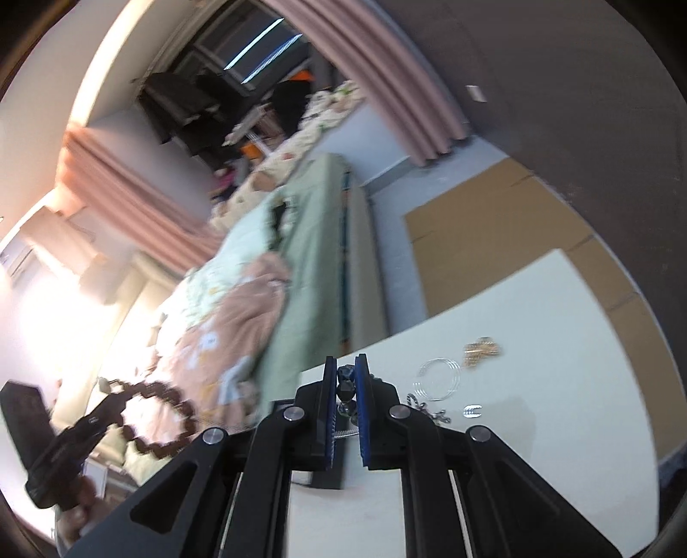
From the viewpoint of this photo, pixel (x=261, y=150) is 1612 millimeters away.
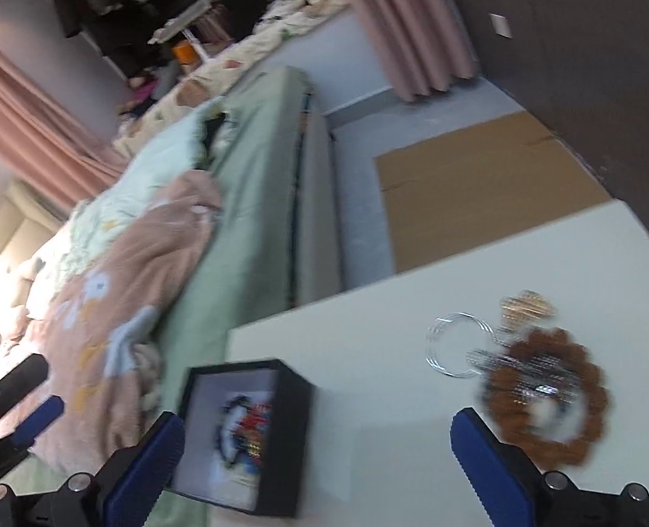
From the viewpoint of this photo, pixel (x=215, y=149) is 839 millimeters away.
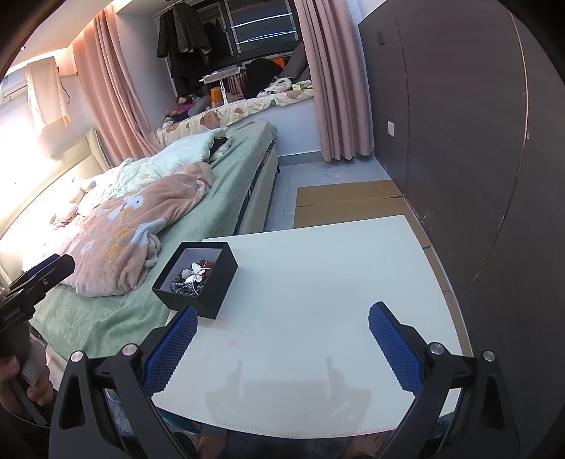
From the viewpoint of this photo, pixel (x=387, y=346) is 82 millimeters away.
